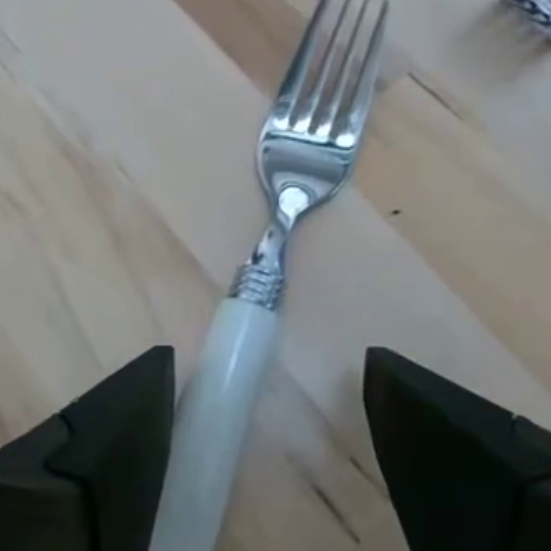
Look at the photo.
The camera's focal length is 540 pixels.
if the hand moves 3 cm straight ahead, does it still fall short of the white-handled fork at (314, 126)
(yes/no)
Yes
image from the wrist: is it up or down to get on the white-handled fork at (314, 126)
Up
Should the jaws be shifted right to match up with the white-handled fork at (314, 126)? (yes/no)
Yes
